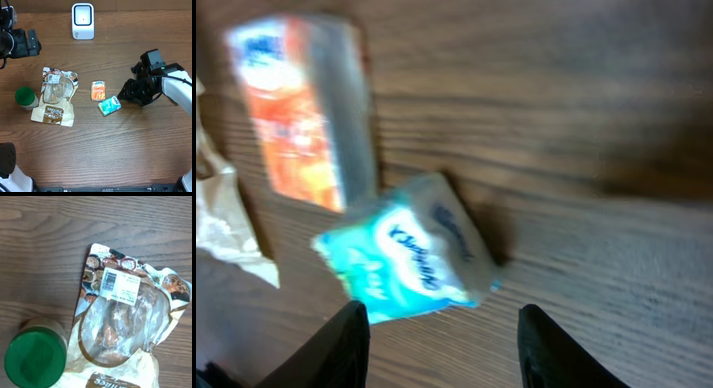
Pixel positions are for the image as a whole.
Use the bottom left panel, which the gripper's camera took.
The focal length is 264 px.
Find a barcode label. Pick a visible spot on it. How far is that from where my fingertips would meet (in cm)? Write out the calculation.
Where the fingertips would meet: pixel (96, 373), depth ≈ 9.5 cm
Barcode label: pixel (121, 283), depth ≈ 34.0 cm
Ahead = object depth - fingertip depth = 34.0 - 9.5 = 24.5 cm
Right of the fingertips ≈ 3.0 cm
Down from the fingertips ≈ -2.9 cm
Distance = sqrt(ahead^2 + right^2 + down^2) = sqrt(24.5^2 + 3.0^2 + (-2.9)^2) = 24.9 cm
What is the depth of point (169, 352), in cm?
38.4
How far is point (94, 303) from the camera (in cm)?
35.4
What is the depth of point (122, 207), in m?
0.368
